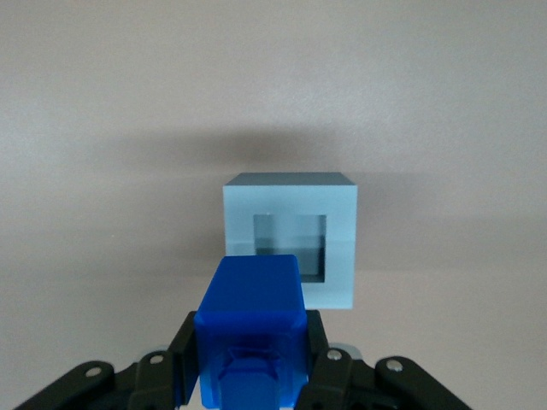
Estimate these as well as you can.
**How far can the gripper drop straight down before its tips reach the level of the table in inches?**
Approx. 6.3 inches

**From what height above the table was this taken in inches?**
Approx. 11.8 inches

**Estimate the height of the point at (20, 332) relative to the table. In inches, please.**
Approx. 0.0 inches

